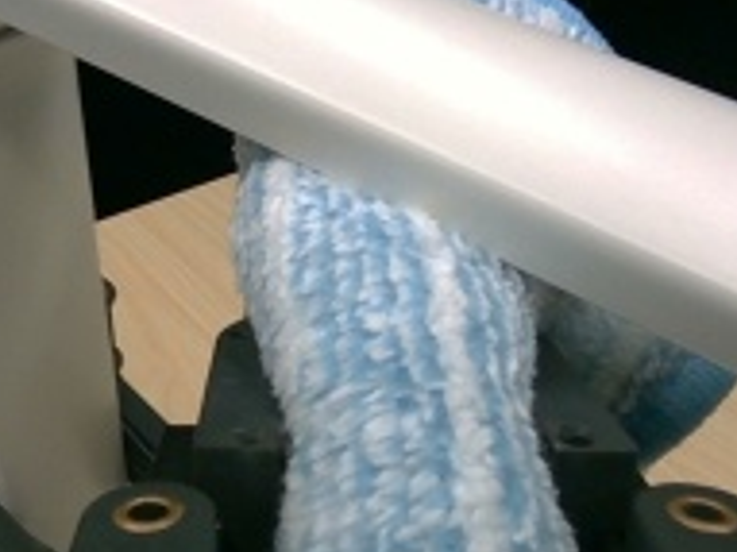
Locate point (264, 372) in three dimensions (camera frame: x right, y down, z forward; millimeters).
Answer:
(-11, 10, 86)

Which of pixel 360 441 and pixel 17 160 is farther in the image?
pixel 17 160

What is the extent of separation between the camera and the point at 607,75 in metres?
0.086

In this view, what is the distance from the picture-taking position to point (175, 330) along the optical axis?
0.513m

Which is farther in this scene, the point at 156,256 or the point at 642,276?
the point at 156,256

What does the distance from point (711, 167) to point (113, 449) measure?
16.4cm

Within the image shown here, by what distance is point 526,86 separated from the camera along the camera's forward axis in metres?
0.088

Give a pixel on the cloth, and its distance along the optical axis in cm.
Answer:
(407,441), 7.0 cm

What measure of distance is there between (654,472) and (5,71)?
395 millimetres

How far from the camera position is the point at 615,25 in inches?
69.22

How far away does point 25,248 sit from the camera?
0.156 meters

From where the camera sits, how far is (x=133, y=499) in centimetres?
7.0

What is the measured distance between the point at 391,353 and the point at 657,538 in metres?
0.027

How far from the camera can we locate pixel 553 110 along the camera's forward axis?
8.8cm

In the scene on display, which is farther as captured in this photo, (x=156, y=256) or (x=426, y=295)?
(x=156, y=256)

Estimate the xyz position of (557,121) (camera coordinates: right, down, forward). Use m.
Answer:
(0.019, -0.016, 0.089)

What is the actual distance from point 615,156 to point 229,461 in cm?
5.4

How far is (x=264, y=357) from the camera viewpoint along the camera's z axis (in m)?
0.086
